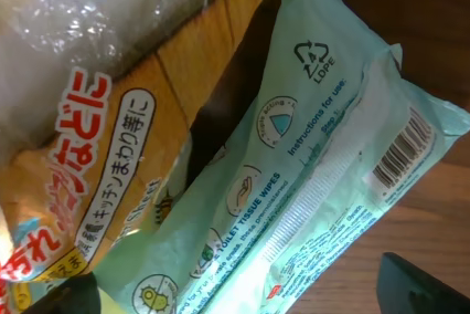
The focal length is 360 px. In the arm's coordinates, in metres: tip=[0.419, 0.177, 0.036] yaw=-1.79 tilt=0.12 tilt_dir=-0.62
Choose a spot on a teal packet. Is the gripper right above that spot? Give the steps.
Teal packet: at (270, 215)
Spot straight below the gripper: (222, 218)
Gap right in the picture ≈ 0.012 m
Gap up in the picture ≈ 0.020 m
Picture right, in the arm's axes = (cos(yaw), sin(yaw)) = (cos(-1.79), sin(-1.79)) = (-0.217, -0.976)
Picture up, in the arm's axes = (-sin(yaw), cos(yaw)) = (0.976, -0.217)
Move = gap right × picture right + gap up × picture up = 0.012 × (-0.217, -0.976) + 0.020 × (0.976, -0.217) = (0.017, -0.016) m
New position = tip + move = (0.419, 0.177) + (0.017, -0.016) = (0.436, 0.161) m
Distance to move = √(0.017² + (-0.016)²) = 0.023 m
Lined up (within 0.02 m)? 0.023 ≥ 0.02, so no
